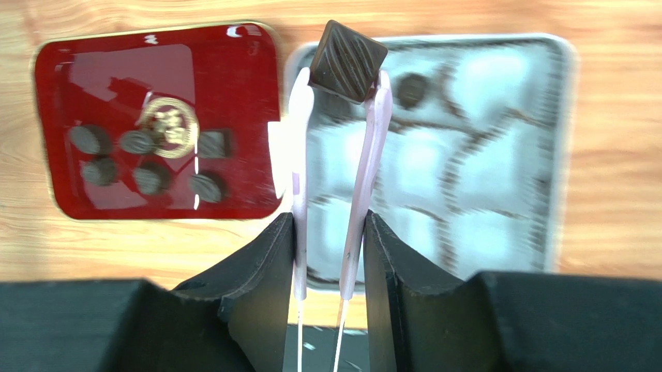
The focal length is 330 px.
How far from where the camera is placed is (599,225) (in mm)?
268

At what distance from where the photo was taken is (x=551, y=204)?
0.769ft

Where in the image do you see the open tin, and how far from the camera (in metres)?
(553, 155), 0.231 metres

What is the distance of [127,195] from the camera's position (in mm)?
325

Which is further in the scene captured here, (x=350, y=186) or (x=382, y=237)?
(x=350, y=186)

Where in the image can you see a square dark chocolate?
(348,50)

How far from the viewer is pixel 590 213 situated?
0.267 metres

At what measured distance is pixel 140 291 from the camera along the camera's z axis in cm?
3.7

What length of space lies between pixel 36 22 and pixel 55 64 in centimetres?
4.7

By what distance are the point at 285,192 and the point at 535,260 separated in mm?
204

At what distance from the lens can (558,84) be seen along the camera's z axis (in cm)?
22.0

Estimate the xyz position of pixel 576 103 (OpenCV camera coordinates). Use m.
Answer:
(0.195, -0.063, 0.257)

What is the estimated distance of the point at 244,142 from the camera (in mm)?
299

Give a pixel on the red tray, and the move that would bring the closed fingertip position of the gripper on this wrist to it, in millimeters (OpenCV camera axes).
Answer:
[78, 70], offset (-235, -126, 164)

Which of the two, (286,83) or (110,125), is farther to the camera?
(110,125)

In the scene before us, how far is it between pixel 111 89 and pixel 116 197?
104mm

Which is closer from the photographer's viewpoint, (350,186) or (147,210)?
(350,186)

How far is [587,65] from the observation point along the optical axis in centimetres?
25.2

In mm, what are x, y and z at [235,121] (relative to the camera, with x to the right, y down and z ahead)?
(-82, -57, 298)

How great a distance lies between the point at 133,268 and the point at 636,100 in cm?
46.8
